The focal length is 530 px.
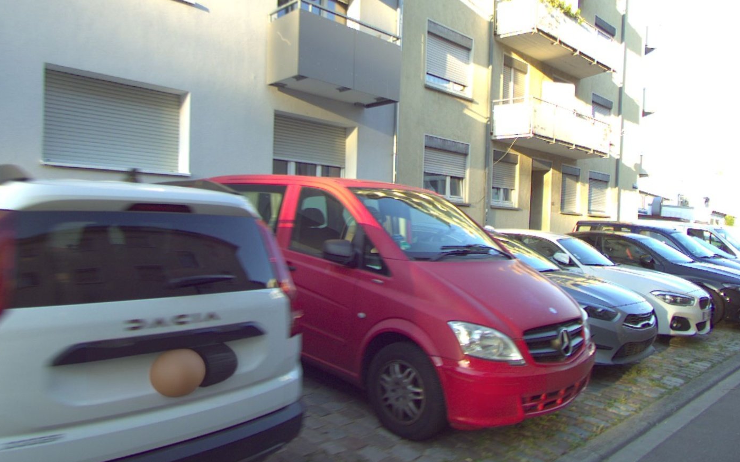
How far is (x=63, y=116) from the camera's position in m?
7.44

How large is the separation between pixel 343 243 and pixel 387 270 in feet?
1.35

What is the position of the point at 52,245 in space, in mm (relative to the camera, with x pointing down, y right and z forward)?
(51, -1195, 1877)

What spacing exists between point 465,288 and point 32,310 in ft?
9.10

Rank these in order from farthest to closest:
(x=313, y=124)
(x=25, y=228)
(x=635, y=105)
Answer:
(x=635, y=105), (x=313, y=124), (x=25, y=228)

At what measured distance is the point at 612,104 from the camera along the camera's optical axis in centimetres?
2186

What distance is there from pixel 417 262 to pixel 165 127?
634 cm

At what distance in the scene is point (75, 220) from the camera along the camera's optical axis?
192 cm

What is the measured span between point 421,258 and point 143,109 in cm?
635

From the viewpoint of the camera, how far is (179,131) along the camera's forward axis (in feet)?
28.7

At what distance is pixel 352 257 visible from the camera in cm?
407

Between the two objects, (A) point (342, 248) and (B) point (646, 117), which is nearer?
(A) point (342, 248)

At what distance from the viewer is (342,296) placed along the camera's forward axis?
4189 mm

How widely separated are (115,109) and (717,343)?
9373mm

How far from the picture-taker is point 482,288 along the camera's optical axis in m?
3.77

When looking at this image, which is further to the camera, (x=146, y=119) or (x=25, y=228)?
(x=146, y=119)

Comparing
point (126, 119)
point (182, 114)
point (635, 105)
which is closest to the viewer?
point (126, 119)

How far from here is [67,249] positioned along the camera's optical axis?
73.6 inches

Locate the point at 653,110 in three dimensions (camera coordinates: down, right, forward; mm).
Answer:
(-5319, 12884, 25415)

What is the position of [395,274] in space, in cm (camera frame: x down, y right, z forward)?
(31, 18, 388)

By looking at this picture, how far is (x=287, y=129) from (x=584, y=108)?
44.1 ft

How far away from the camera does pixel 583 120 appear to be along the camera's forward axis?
16998mm

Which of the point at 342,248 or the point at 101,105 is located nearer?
the point at 342,248
